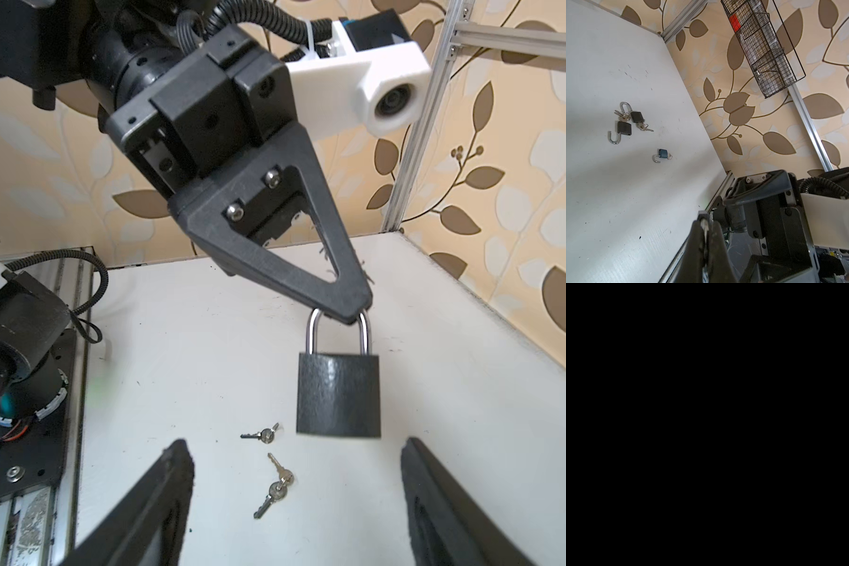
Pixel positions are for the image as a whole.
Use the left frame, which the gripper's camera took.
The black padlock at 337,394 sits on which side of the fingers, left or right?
Right
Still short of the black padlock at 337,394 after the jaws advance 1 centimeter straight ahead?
Yes
